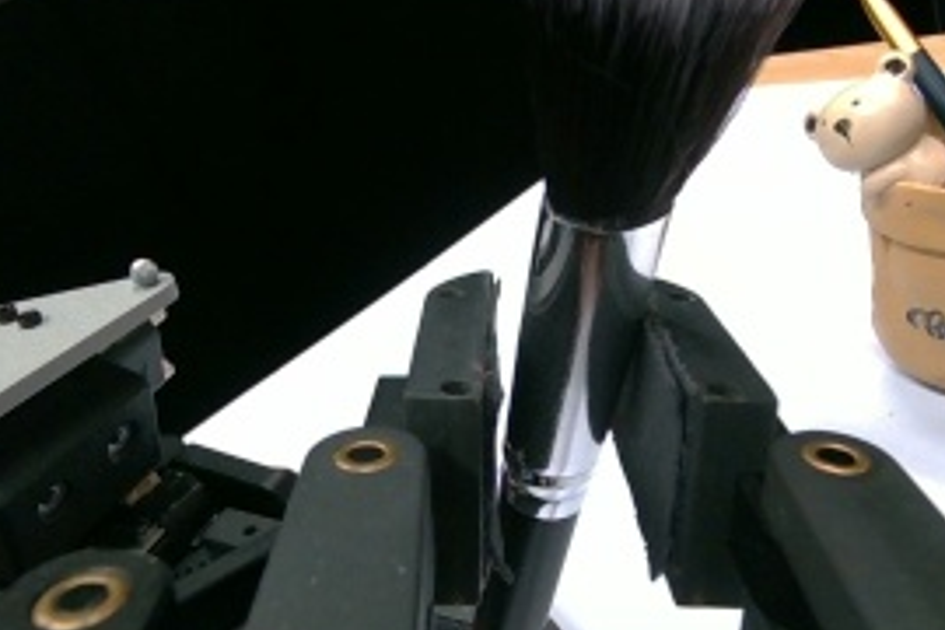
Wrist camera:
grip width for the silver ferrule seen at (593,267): 0.5 in.
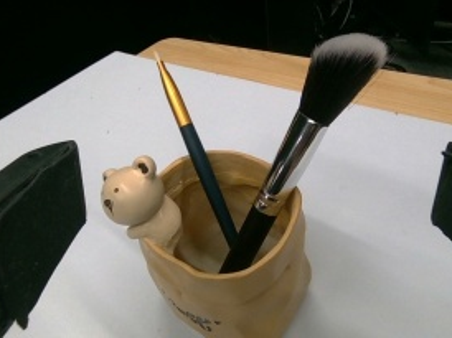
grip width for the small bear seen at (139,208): 0.9 in.
